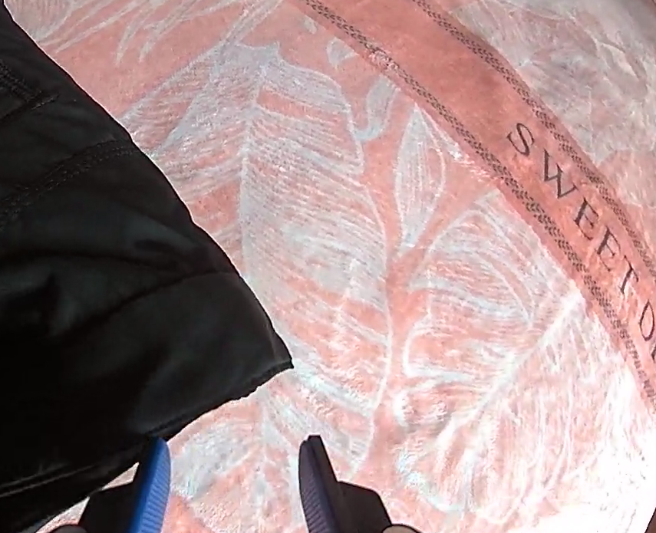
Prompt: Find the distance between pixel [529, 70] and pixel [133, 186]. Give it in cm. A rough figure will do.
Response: 41 centimeters

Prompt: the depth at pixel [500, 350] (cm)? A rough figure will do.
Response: 29 centimeters

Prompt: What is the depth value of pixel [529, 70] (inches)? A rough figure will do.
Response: 16 inches

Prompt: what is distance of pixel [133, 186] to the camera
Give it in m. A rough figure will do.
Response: 0.13 meters

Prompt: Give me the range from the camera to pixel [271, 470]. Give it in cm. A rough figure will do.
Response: 21 centimeters

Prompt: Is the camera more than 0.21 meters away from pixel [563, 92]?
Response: Yes

